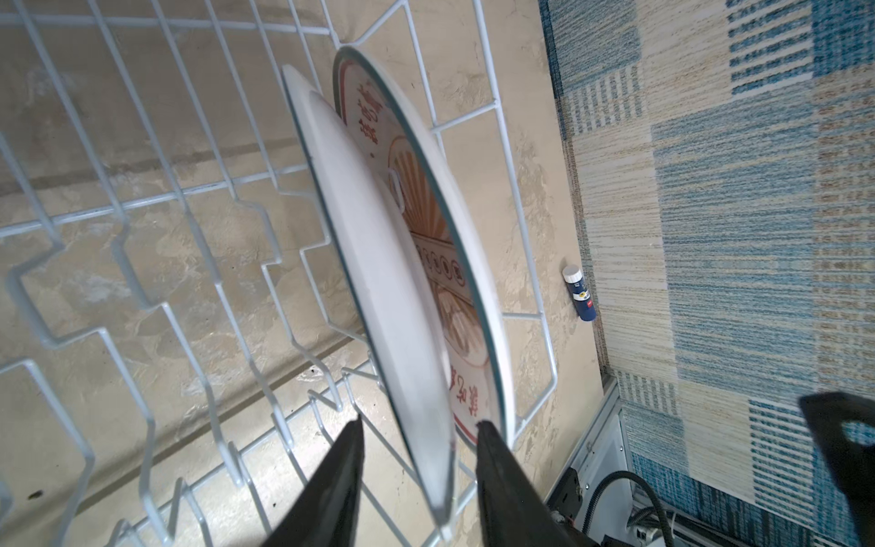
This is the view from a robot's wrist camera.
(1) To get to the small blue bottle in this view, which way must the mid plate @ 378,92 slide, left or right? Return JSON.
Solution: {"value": "right"}
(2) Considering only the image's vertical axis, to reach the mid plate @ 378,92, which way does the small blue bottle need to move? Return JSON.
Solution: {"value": "up"}
